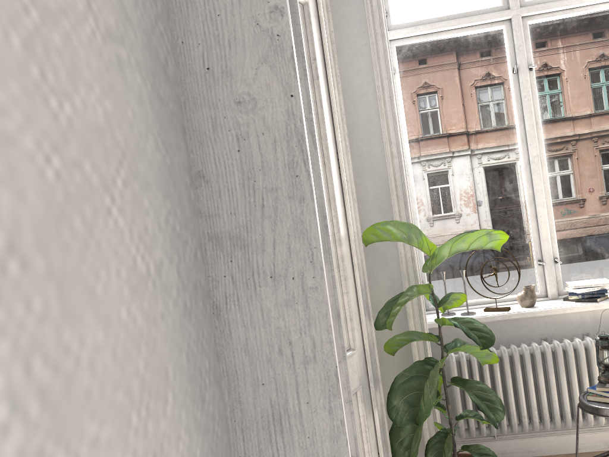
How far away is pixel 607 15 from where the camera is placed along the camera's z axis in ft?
11.4

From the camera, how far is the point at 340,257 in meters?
2.41

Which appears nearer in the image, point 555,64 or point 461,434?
point 461,434

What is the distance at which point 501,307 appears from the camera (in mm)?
3424

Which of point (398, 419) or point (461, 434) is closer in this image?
point (398, 419)

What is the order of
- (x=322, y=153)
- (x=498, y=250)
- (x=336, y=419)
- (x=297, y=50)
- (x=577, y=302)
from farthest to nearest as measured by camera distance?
1. (x=577, y=302)
2. (x=498, y=250)
3. (x=322, y=153)
4. (x=297, y=50)
5. (x=336, y=419)

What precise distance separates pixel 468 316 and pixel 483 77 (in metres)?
1.61

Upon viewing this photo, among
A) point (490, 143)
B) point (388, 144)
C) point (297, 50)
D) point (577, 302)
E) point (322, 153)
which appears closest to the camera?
point (297, 50)

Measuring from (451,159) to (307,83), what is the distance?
8.29 ft

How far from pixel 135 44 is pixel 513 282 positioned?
3.74 m

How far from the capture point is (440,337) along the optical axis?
8.83ft

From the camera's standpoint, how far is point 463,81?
360 cm

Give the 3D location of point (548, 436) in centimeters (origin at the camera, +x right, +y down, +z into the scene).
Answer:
(155, 129, 336)

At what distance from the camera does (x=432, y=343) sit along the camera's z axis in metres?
3.44

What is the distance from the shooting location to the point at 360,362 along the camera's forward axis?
2.45 m

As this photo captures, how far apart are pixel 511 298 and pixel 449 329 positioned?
53 centimetres

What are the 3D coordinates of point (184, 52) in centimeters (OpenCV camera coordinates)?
(-5, -8, 23)

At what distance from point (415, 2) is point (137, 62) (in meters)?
3.84

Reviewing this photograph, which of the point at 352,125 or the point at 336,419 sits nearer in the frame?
the point at 336,419

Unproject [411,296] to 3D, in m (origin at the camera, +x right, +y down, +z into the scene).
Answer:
(0.54, 0.32, 2.65)

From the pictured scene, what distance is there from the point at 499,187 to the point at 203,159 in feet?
11.9

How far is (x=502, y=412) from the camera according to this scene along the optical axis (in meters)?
2.61

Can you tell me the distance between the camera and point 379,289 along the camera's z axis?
3.19 metres
